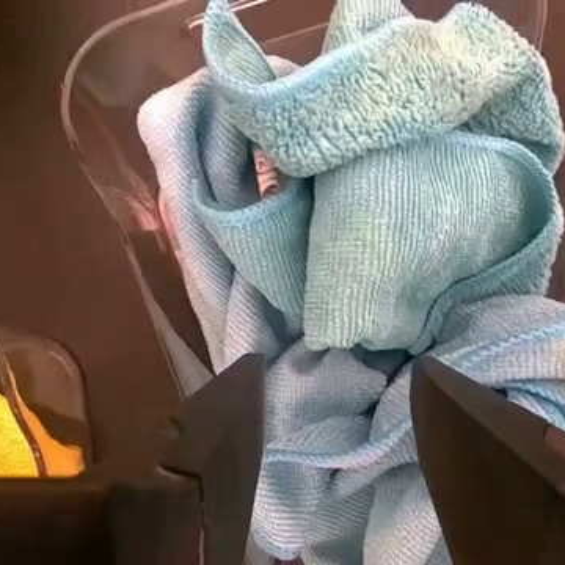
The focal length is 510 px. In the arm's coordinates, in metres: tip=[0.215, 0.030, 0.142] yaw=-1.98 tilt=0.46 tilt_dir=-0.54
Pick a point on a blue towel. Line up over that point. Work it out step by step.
Blue towel: pixel (426, 87)
Spot straight below the gripper: (296, 348)
Gap right in the picture ≈ 0.026 m
Gap up in the picture ≈ 0.074 m
Picture right, in the arm's axes = (cos(yaw), sin(yaw)) = (cos(-1.98), sin(-1.98)) = (-0.398, -0.917)
Picture up, in the arm's axes = (-sin(yaw), cos(yaw)) = (0.917, -0.398)
Move = gap right · picture right + gap up · picture up = 0.026 · (-0.398, -0.917) + 0.074 · (0.917, -0.398) = (0.058, -0.053) m
Target = tip + move = (0.215, 0.030) + (0.058, -0.053) = (0.273, -0.023) m
Distance to move = √(0.058² + (-0.053)²) = 0.079 m
Lined up before the move (within 0.02 m)? 0.079 ≥ 0.02, so no
